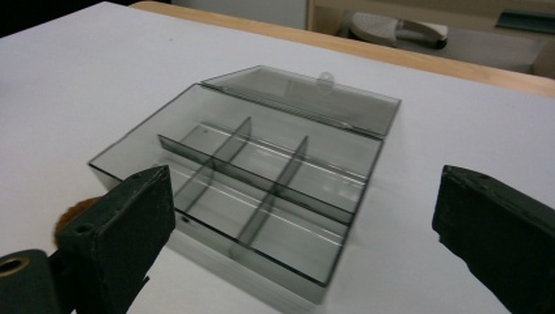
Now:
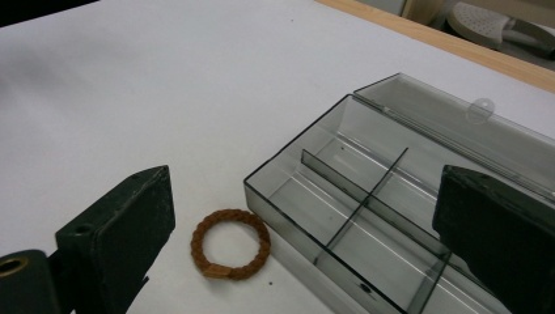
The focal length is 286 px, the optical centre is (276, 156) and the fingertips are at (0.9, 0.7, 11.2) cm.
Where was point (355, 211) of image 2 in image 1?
[211, 177]
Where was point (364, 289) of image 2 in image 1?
[184, 220]
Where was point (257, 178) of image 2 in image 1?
[106, 161]
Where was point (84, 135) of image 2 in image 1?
out of view
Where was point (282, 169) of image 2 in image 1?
[140, 154]
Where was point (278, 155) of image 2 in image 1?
[125, 138]
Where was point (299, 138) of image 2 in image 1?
[146, 122]
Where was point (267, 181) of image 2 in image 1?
[124, 165]
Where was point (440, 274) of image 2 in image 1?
[272, 205]
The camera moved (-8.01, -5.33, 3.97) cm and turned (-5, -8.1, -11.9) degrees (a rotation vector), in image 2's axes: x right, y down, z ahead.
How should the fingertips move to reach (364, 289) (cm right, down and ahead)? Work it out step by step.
Same point in image 1: (184, 220)
Lens distortion: small
Without the rotation = (184, 220) rotated by (5, 8.1, 11.9) degrees = (220, 177)
Shift in x = 220 − 364 = -144 px
Pixels from centre = 220 − 276 = -56 px
Depth = (focal length × move right − pixels from centre × move ahead) ÷ shift = (286 × (-8.01) − (-56) × 3.97) ÷ (-144) = (-2290.86 − (-222.32)) ÷ (-144) = -2068.54 ÷ (-144) = 14.4 cm
Right of the camera = (x − centre x) × depth ÷ focal length = (364 − 276) × 14.4 ÷ 286 = 4.4 cm
Down from the camera = (y − centre y) × depth ÷ focal length = (289 − 156) × 14.4 ÷ 286 = 6.7 cm
Offset = (right, down, depth) − fingertips = (4.4, 6.7, 14.4) − (0.9, 0.7, 11.2) = (3.5, 6.0, 3.2) cm
Would the fingertips close on that exact spot? no
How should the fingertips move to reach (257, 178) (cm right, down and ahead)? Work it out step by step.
Same point in image 1: (106, 161)
Lens distortion: small
Without the rotation = (106, 161) rotated by (5, 8.1, 11.9) degrees = (160, 108)
Shift in x = 160 − 257 = -97 px
Pixels from centre = 160 − 276 = -116 px
Depth = (focal length × move right − pixels from centre × move ahead) ÷ shift = (286 × (-8.01) − (-116) × 3.97) ÷ (-97) = (-2290.86 − (-460.52)) ÷ (-97) = -1830.34 ÷ (-97) = 18.9 cm
Right of the camera = (x − centre x) × depth ÷ focal length = (257 − 276) × 18.9 ÷ 286 = -1.3 cm
Down from the camera = (y − centre y) × depth ÷ focal length = (178 − 156) × 18.9 ÷ 286 = 1.5 cm
Offset = (right, down, depth) − fingertips = (-1.3, 1.5, 18.9) − (0.9, 0.7, 11.2) = (-2.2, 0.8, 7.7) cm
Would the fingertips close on that exact spot? no
